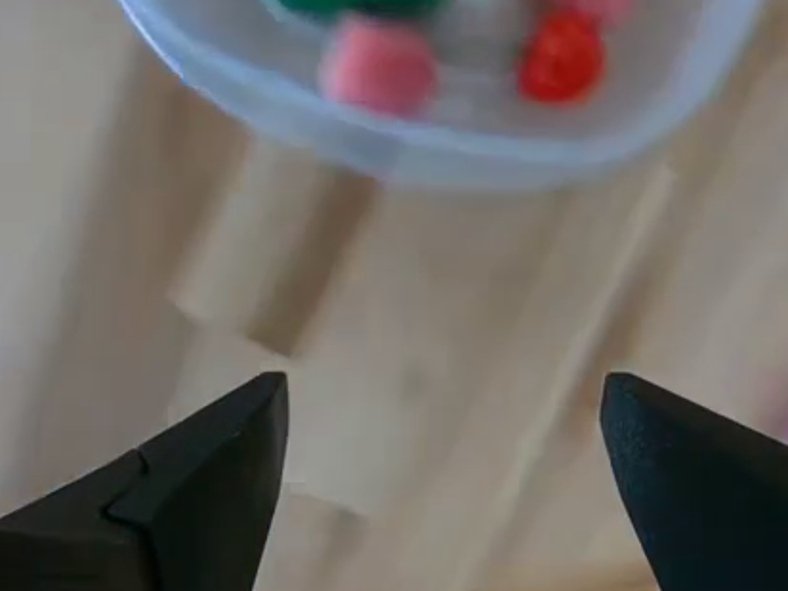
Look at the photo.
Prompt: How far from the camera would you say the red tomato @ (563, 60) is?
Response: 18.0cm

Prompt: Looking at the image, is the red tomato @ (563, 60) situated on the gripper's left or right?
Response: Right

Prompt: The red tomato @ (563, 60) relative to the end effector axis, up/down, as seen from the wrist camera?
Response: 6.0cm up

